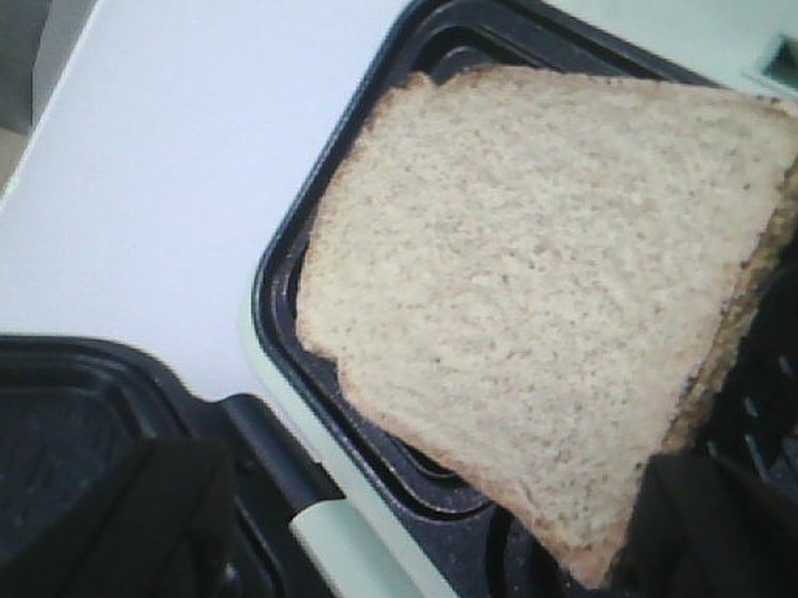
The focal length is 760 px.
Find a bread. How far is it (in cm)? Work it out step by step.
Location: (543, 251)
Edge pixels: (426, 453), (649, 81)
Size in pixels = √((649 − 426)² + (453 − 81)²) = 434 px
Physical size ≈ 10.1 cm
Distance from the camera = focal length × physical size ÷ size in pixels = 760 × 10.1 ÷ 434 = 17.7 cm
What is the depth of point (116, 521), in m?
0.09
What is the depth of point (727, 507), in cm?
9.4
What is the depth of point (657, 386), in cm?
15.8
